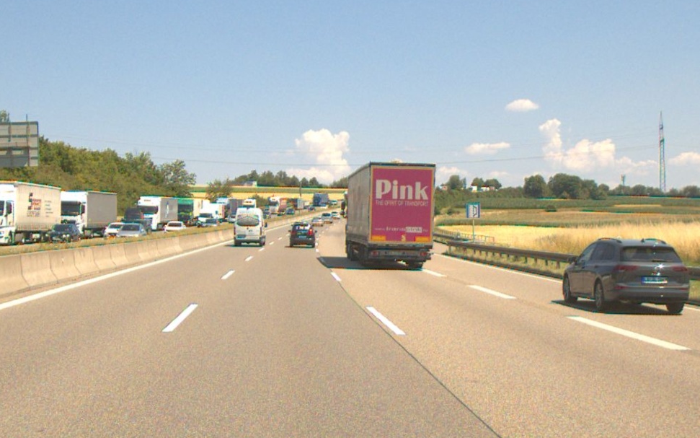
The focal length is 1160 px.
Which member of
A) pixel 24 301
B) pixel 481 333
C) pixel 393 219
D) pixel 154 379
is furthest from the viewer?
pixel 393 219

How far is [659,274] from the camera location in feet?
74.1

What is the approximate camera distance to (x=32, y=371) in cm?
1227

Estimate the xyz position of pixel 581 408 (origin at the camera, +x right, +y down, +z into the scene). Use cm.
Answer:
(205, 161, 1043)

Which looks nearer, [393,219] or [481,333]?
[481,333]

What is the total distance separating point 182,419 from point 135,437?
0.99 m

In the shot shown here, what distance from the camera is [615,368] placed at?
538 inches

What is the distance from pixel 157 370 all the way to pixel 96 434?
392 centimetres

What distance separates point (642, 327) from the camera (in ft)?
64.2

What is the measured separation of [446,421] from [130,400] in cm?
286

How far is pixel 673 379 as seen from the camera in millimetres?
12716

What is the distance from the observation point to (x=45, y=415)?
9530 mm

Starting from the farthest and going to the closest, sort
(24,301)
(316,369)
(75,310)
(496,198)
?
(496,198), (24,301), (75,310), (316,369)

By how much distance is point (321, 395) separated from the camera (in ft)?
36.2

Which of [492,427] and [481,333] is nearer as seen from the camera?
[492,427]

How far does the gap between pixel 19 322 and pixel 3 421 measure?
9580 mm

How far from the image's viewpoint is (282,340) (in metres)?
16.4

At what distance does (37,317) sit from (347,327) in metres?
5.28

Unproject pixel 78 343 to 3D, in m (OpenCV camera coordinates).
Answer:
(-3.63, 1.58, 15.38)

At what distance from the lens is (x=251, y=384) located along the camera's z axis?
11.6 metres

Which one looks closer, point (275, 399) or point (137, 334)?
point (275, 399)

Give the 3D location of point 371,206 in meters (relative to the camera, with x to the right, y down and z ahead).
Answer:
(0.81, -0.43, 43.99)

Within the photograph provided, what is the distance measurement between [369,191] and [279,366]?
103ft
